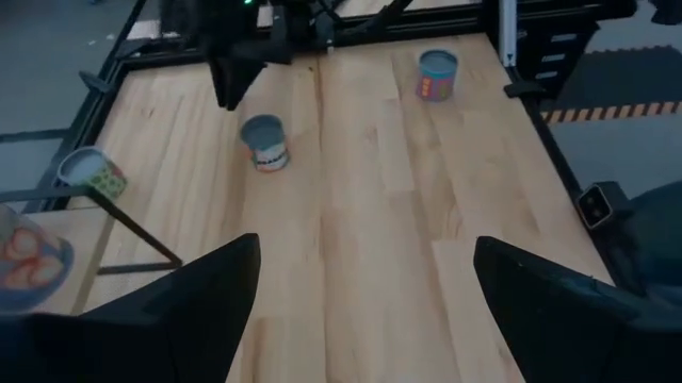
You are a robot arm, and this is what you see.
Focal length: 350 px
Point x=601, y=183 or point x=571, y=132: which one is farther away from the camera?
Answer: point x=571, y=132
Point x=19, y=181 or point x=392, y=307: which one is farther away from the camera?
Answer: point x=19, y=181
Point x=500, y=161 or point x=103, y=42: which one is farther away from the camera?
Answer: point x=103, y=42
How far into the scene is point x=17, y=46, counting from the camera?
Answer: around 2.48 metres
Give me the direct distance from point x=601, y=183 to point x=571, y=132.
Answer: around 1.62 metres
